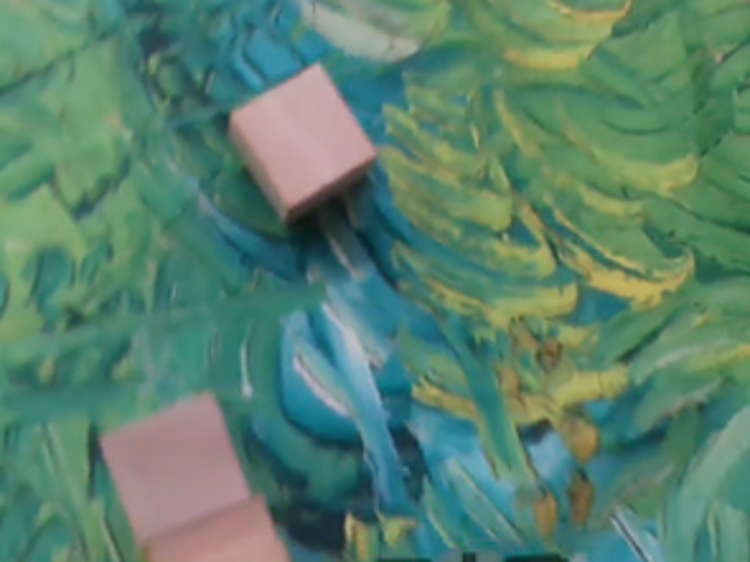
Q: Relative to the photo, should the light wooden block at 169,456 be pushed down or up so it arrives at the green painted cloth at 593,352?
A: up
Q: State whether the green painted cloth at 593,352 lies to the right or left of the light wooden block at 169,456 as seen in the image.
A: right
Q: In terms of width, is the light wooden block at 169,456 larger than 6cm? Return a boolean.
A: false
